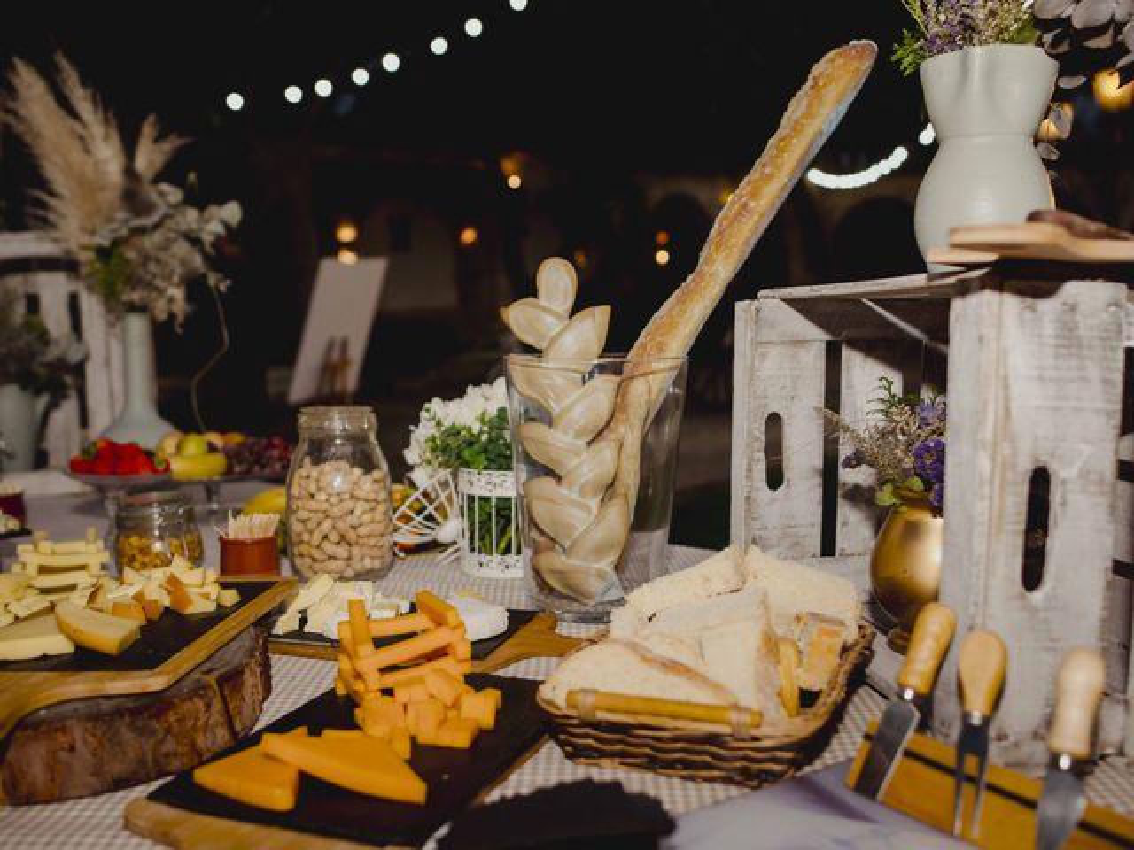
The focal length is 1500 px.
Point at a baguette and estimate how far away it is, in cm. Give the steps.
Pixel: (734, 243)
Edge pixels: (613, 487), (854, 41)
Apparent size = √((854 − 613)² + (487 − 41)²) = 507 px
True size ≈ 53.8 cm
Depth = focal length × true size / apparent size = 1500 × 53.8 / 507 = 159.2 cm
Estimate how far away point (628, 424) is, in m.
1.588
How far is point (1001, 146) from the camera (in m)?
1.375
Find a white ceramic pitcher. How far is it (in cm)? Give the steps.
Pixel: (984, 139)
Edge pixels: (947, 245), (1005, 45)
Apparent size = √((1005 − 947)² + (245 − 45)²) = 208 px
True size ≈ 19.1 cm
Depth = focal length × true size / apparent size = 1500 × 19.1 / 208 = 137.7 cm
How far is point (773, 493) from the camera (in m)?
1.695
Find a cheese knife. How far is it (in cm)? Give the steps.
Pixel: (977, 716)
Edge pixels: (959, 834), (984, 631)
Apparent size = √((984 − 959)² + (834 − 631)²) = 205 px
True size ≈ 15.5 cm
Depth = focal length × true size / apparent size = 1500 × 15.5 / 205 = 113.4 cm
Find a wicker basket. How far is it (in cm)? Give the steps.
Pixel: (714, 741)
Edge pixels: (569, 755), (838, 712)
Apparent size = √((838 − 569)² + (755 − 712)²) = 272 px
True size ≈ 22.1 cm
Depth = focal length × true size / apparent size = 1500 × 22.1 / 272 = 121.9 cm
